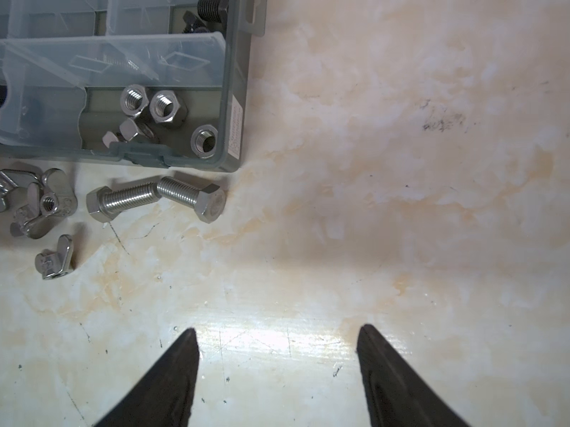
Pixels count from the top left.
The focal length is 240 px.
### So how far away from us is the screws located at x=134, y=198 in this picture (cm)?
Approximately 18.4 cm

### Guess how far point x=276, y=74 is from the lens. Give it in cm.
Approximately 18.5 cm

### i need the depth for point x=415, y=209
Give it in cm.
Approximately 17.0 cm

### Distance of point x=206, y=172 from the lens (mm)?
Approximately 190 mm

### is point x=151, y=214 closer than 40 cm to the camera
Yes

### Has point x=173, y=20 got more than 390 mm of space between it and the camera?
No

